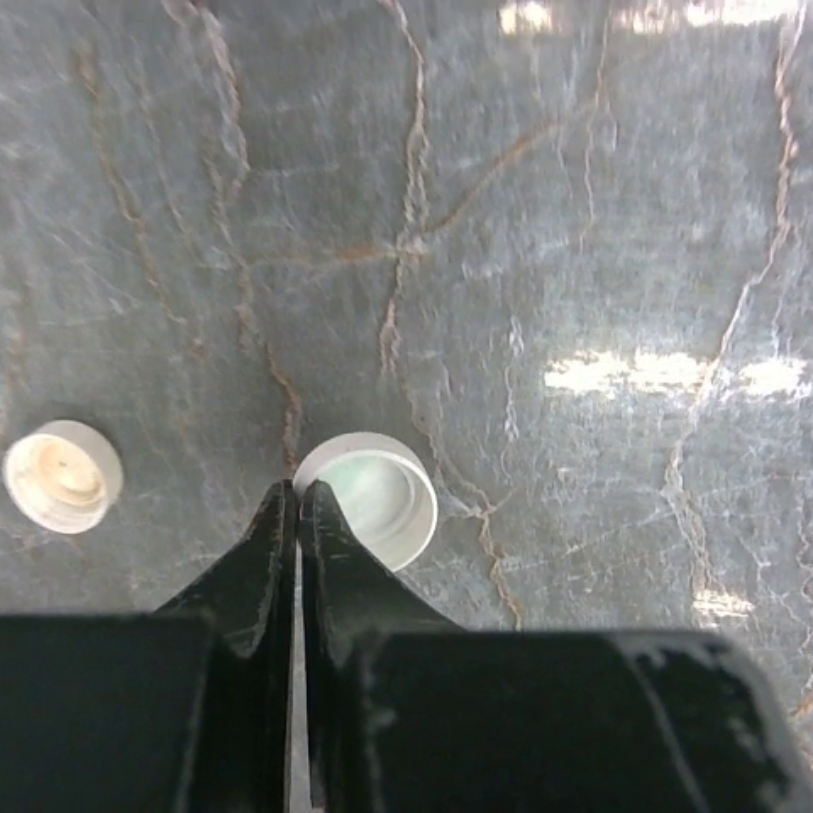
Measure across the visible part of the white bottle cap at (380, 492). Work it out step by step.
Physical span: about 3.4 cm
Opposite edges: (322, 442), (433, 537)
Apparent span = sqrt((433 - 322)^2 + (537 - 442)^2) = 146 px
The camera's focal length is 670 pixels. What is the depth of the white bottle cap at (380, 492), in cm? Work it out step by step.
Depth = focal length * physical span / apparent span = 670 * 3.4 / 146 = 15.6 cm
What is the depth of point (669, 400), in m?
0.148
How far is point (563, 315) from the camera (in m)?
0.146
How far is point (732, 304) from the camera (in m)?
0.137
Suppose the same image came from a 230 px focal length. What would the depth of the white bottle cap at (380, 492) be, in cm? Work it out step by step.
Depth = focal length * physical span / apparent span = 230 * 3.4 / 146 = 5.4 cm
